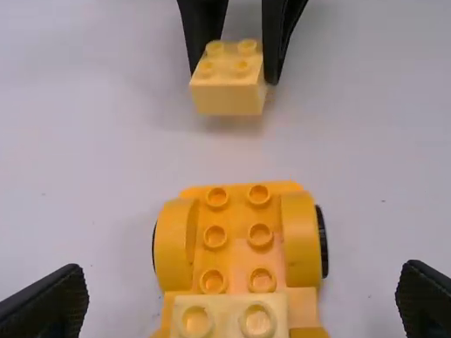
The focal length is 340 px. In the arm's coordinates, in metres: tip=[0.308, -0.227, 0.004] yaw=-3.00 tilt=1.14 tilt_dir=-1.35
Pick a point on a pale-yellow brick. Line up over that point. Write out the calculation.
Pale-yellow brick: pixel (228, 337)
Where the gripper would land: (245, 286)
Offset right in the picture ≈ -0.005 m
Offset up in the picture ≈ -0.012 m
Picture right, in the arm's axes = (cos(yaw), sin(yaw)) = (cos(-3.00), sin(-3.00)) = (-0.990, -0.141)
Picture up, in the arm's axes = (-sin(yaw), cos(yaw)) = (0.141, -0.990)
Move = offset right × picture right + offset up × picture up = -0.005 × (-0.990, -0.141) + (-0.012) × (0.141, -0.990) = (0.003, 0.013) m
Goal = tip + move = (0.308, -0.227) + (0.003, 0.013) = (0.311, -0.214) m
Length of the move = √(0.003² + 0.013²) = 0.013 m
Already lined up (within 0.02 m)? 0.013 < 0.02, so yes
